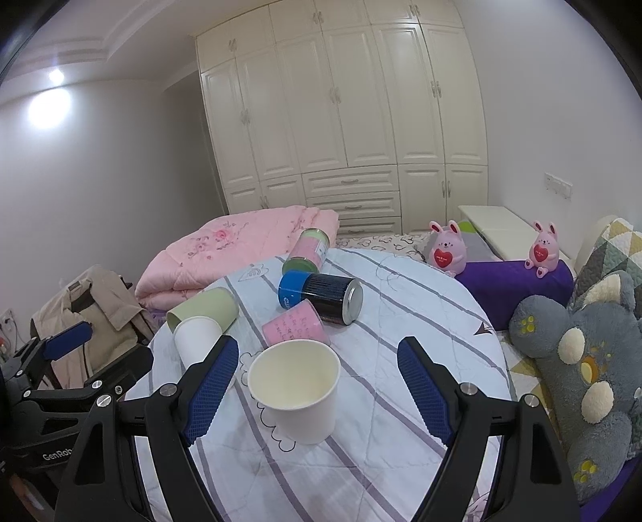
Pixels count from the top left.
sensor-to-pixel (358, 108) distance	1.558 metres
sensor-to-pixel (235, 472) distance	0.169 metres
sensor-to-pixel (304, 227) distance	1.375 metres
